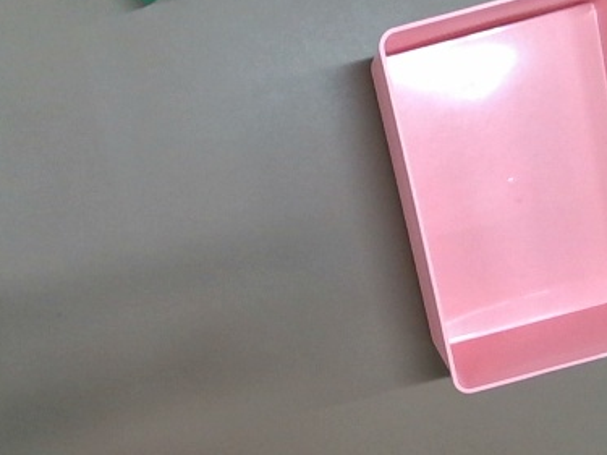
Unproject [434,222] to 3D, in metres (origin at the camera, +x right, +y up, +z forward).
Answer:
(0.131, 0.004, 0.638)

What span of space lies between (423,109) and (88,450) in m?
0.498

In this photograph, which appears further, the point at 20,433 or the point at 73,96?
the point at 20,433

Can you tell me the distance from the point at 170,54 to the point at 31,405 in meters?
0.391

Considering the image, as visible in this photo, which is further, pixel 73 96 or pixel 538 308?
pixel 538 308

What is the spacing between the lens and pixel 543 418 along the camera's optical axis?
67.7cm

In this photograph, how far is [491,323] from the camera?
25.84 inches

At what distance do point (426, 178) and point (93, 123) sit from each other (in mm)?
330

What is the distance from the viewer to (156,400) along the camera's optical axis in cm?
64.8

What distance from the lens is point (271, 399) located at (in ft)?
2.151

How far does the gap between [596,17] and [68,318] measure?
597 mm

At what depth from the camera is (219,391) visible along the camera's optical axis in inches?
25.62

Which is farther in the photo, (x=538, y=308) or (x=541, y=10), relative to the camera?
(x=538, y=308)

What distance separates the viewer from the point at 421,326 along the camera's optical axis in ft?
2.147

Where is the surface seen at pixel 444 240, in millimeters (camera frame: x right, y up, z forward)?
(142, -14, 641)

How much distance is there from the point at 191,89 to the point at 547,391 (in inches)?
19.16

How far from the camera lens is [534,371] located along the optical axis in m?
0.566

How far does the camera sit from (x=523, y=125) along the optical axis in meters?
0.631

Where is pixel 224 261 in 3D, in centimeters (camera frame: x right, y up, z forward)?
(-8.1, -3.5, 63.3)

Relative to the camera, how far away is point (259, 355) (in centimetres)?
64.8

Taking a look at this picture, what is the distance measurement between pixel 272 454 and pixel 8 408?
28.7cm
